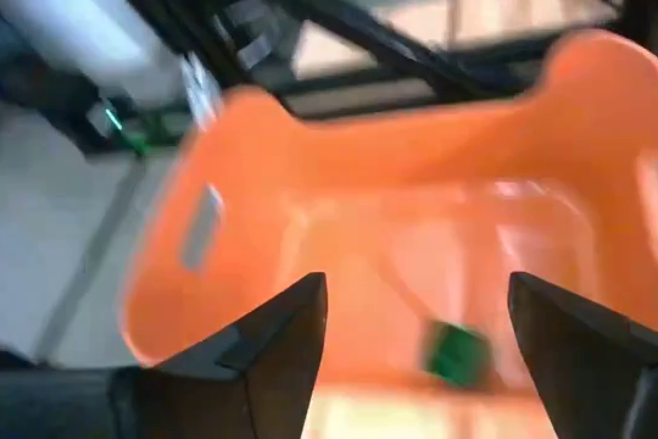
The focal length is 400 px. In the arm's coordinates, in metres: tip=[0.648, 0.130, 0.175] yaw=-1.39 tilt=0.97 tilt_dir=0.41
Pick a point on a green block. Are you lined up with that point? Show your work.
Green block: at (457, 355)
Going straight down, the gripper lands at: (486, 390)
Gap right in the image ≈ -0.014 m
Gap up in the image ≈ 0.021 m
Image right, in the arm's axes = (cos(yaw), sin(yaw)) = (cos(-1.39), sin(-1.39)) = (0.180, -0.984)
Image up, in the arm's axes = (-sin(yaw), cos(yaw)) = (0.984, 0.180)
Move = gap right × image right + gap up × image up = -0.014 × (0.180, -0.984) + 0.021 × (0.984, 0.180) = (0.018, 0.018) m
New position = tip + move = (0.648, 0.130) + (0.018, 0.018) = (0.666, 0.148) m
Length of the move = √(0.018² + 0.018²) = 0.025 m
Lined up (within 0.02 m)? 0.025 ≥ 0.02, so no
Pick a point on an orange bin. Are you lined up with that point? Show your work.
Orange bin: at (417, 201)
Going straight down, the gripper lands at: (486, 390)
Gap right in the image ≈ -0.036 m
Gap up in the image ≈ 0.144 m
Image right, in the arm's axes = (cos(yaw), sin(yaw)) = (cos(-1.39), sin(-1.39)) = (0.180, -0.984)
Image up, in the arm's axes = (-sin(yaw), cos(yaw)) = (0.984, 0.180)
Move = gap right × image right + gap up × image up = -0.036 × (0.180, -0.984) + 0.144 × (0.984, 0.180) = (0.135, 0.061) m
New position = tip + move = (0.648, 0.130) + (0.135, 0.061) = (0.783, 0.191) m
Length of the move = √(0.135² + 0.061²) = 0.148 m
Lined up (within 0.02 m)? 0.148 ≥ 0.02, so no
